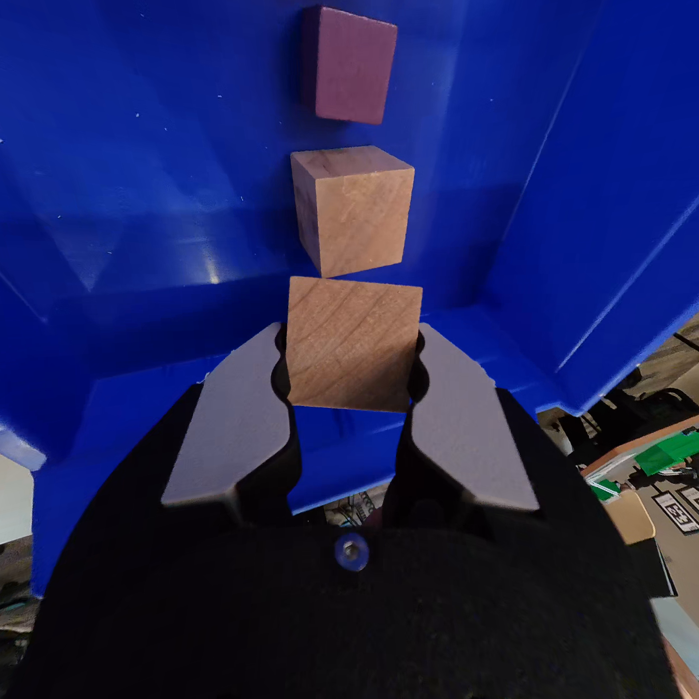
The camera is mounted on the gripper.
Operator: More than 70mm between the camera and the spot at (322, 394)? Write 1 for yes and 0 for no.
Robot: 1
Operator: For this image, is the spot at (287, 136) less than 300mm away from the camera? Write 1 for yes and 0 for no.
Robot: 1
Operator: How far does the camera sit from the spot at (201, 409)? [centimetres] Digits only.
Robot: 8.0
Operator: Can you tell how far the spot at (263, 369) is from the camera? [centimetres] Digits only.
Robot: 9.5
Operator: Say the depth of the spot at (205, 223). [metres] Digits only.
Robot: 0.133
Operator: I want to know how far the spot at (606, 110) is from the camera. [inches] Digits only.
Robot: 5.1
